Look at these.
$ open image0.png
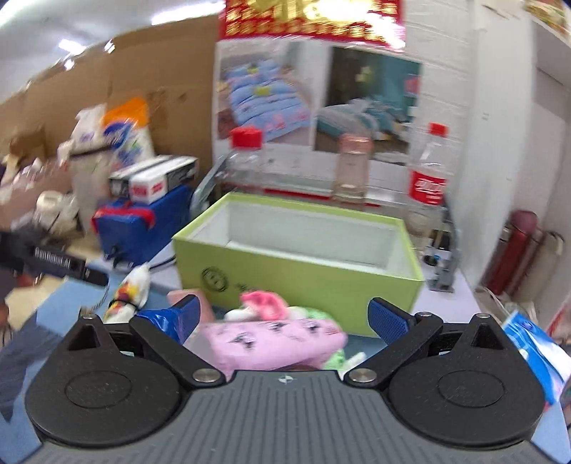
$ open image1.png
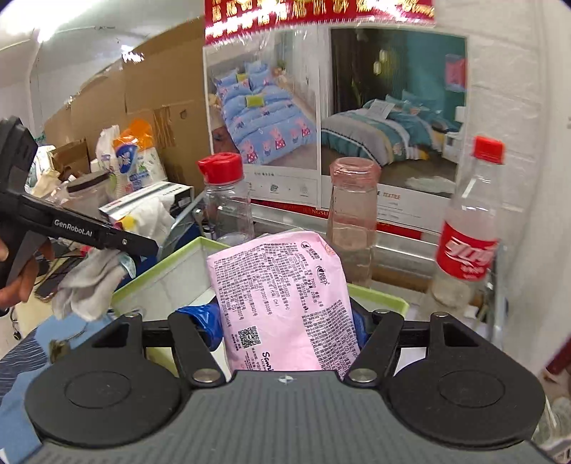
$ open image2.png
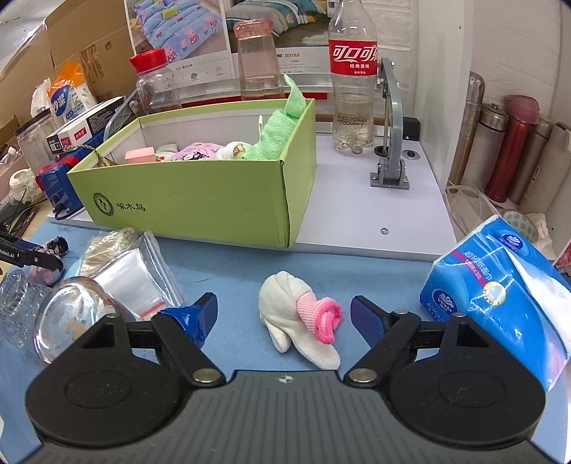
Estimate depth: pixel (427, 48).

Approx. 0.282 m.

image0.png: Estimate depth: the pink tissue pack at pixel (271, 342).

Approx. 0.155 m.

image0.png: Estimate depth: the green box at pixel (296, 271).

Approx. 0.275 m.

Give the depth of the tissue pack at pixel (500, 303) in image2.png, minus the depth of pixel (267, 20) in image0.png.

-0.274 m.

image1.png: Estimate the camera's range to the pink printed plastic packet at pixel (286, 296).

Approx. 0.109 m.

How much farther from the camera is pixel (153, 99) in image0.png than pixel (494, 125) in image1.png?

0.277 m.

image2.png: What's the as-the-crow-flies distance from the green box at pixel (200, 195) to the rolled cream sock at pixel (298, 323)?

Approx. 0.132 m.

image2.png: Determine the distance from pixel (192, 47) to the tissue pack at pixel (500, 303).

Approx. 0.562 m.

